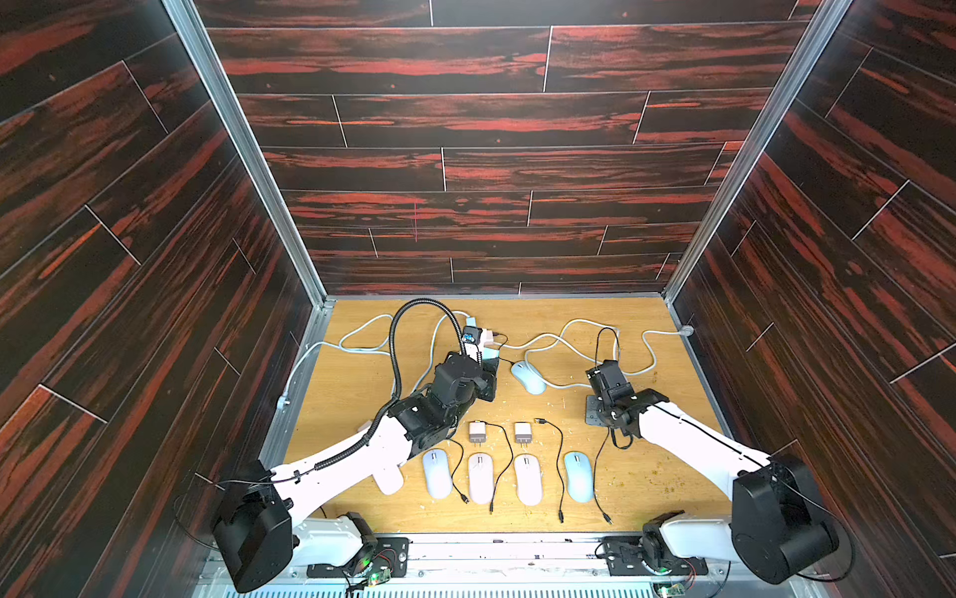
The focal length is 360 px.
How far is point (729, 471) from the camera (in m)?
0.461
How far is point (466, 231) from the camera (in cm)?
104.4
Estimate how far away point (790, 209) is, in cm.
77.3
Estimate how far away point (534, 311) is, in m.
1.194
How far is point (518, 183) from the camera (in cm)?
93.0
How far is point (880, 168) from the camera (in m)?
0.599
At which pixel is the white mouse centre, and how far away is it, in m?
(436, 462), 0.848 m
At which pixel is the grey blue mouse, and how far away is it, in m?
(580, 483), 0.834 m
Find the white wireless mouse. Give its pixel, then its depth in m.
(389, 479), 0.843 m
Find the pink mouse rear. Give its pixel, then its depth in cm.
(528, 473), 84.3 cm
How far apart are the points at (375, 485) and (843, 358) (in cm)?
96.4
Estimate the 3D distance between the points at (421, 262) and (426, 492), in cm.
66.3
